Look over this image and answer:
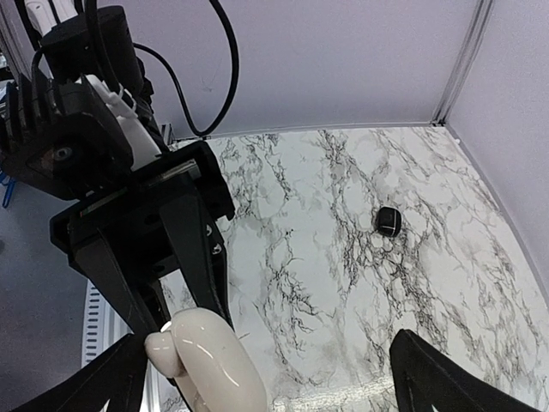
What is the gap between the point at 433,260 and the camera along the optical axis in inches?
17.73

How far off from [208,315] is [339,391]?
0.335m

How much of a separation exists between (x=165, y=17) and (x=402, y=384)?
595mm

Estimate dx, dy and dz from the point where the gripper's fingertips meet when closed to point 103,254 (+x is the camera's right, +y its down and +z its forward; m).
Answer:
(-0.077, -0.029, 0.027)

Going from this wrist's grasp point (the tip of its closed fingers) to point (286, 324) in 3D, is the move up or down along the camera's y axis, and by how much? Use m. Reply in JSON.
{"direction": "down", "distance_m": 0.118}

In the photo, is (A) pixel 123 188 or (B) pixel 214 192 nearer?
(A) pixel 123 188

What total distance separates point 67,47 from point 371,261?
0.468 m

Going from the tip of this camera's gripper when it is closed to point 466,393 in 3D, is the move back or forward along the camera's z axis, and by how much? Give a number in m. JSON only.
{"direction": "back", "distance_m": 0.043}

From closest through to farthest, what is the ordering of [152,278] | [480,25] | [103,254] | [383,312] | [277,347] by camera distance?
[103,254], [152,278], [277,347], [383,312], [480,25]

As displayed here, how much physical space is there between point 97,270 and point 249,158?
0.484 meters

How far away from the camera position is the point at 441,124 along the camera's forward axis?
0.725 meters

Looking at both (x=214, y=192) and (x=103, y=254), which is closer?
(x=103, y=254)

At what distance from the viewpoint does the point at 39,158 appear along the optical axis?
70 millimetres

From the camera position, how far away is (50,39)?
0.122m

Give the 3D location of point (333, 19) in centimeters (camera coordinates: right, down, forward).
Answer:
(13.1, -36.6, 49.8)

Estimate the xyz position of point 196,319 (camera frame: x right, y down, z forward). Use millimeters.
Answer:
(-25, 41, 97)

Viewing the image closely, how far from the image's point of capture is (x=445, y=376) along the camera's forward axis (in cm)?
6.0

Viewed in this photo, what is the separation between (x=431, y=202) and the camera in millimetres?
525

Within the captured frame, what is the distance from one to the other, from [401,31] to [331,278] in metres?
0.536

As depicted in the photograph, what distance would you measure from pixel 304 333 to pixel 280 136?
40.7cm

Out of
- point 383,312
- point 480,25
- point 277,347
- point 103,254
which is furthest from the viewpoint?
point 480,25

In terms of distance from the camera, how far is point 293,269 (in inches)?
17.50

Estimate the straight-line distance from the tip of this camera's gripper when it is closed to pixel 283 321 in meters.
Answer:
0.323

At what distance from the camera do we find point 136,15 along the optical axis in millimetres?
432

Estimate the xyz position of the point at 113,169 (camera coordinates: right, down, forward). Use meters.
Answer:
(-0.057, -0.013, 0.100)

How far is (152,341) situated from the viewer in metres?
0.094

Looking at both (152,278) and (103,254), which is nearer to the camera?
(103,254)
